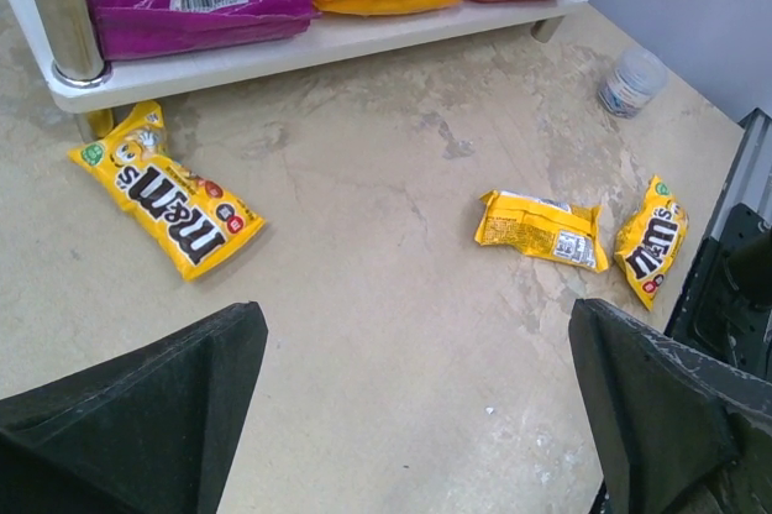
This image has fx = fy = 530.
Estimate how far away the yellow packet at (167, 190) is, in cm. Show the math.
Actual size ≈ 11.0 cm
Edges: (114, 131), (228, 256)
Apparent size = √((228 − 114)² + (256 − 131)²) = 169 px
Depth = focal length × actual size / apparent size = 530 × 11.0 / 169 = 34.5 cm
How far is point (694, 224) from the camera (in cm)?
55.7
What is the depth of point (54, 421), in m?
0.07
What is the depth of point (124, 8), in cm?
29.2
